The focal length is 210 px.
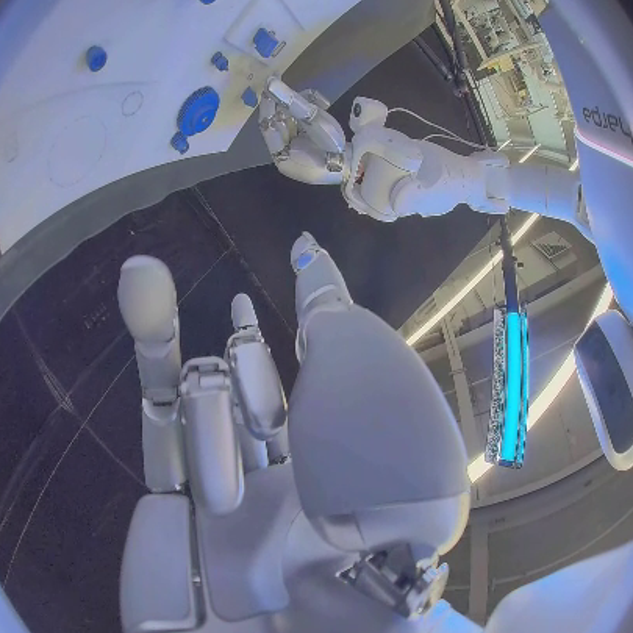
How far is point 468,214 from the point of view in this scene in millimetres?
1197

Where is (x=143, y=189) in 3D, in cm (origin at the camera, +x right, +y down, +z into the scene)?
(-25.1, -15.6, 22.6)

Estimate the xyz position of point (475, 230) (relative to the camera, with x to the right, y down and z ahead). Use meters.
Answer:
(1.154, -0.516, 1.248)

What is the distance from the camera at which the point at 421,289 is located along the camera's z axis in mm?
1296

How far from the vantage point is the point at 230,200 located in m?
0.83

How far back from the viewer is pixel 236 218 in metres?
0.86

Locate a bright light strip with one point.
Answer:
[511, 386]

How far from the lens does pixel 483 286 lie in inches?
106.30

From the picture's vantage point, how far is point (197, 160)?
304 millimetres

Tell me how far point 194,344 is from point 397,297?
3.779 ft

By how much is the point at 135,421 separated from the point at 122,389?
3.64 inches

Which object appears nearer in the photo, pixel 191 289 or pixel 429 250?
pixel 191 289

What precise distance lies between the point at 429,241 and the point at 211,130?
1289 millimetres

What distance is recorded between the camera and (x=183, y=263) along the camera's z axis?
713 mm

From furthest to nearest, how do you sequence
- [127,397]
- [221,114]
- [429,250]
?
[429,250] > [127,397] > [221,114]

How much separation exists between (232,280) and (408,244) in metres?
1.00

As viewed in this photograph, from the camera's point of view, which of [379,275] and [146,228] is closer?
[146,228]

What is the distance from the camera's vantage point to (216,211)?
0.80 m
